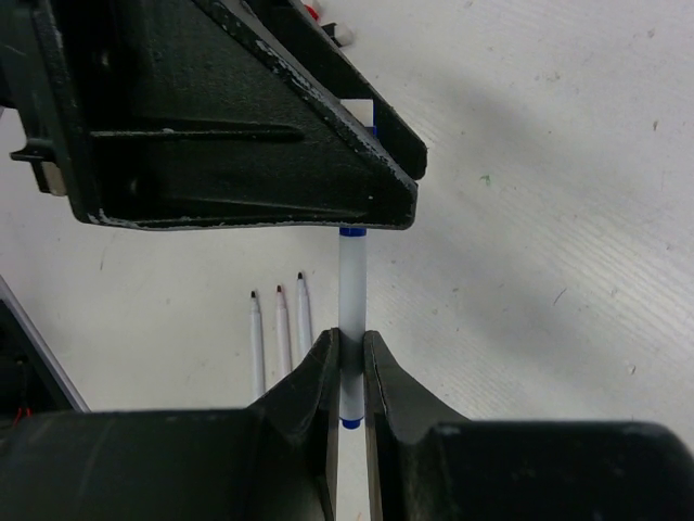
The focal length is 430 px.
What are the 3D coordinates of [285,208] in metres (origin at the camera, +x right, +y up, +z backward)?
(-0.018, 0.015, -0.113)

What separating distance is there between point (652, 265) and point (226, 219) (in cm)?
21.9

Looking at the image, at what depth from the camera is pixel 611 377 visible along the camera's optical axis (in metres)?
0.227

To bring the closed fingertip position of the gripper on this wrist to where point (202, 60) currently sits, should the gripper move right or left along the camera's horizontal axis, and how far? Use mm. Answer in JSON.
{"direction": "left", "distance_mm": 34}

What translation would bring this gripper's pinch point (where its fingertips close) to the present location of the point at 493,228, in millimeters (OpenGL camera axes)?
(84, 41, -106)

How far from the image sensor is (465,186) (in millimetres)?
264

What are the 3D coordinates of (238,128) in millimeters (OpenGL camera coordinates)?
(-28, 34, -103)

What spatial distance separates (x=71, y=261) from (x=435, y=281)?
378 millimetres

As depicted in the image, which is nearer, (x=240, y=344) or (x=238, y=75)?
(x=238, y=75)

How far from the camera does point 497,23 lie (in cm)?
25.9

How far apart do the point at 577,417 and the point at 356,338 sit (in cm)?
16.6

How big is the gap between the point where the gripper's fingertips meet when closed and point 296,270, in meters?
0.170

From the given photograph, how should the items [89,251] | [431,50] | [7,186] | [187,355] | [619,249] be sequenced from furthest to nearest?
[7,186], [89,251], [187,355], [431,50], [619,249]

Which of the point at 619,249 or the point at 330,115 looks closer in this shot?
the point at 330,115

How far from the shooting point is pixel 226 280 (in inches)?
13.44

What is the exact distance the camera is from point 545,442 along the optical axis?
0.107 ft

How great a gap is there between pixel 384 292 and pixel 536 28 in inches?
7.23

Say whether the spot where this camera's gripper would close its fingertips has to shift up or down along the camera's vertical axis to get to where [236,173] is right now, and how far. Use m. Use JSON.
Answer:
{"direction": "up", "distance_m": 0.042}

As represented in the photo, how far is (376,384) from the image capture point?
0.308ft

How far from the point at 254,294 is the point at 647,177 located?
0.264 m

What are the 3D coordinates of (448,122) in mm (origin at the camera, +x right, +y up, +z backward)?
(59, 92, -270)

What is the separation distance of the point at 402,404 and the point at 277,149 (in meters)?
0.067

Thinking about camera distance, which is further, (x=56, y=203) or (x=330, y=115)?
(x=56, y=203)

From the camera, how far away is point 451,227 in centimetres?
26.7

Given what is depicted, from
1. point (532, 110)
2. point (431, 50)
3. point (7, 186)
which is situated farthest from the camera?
point (7, 186)

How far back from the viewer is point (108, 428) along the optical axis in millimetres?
34

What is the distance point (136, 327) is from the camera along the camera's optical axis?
0.385m
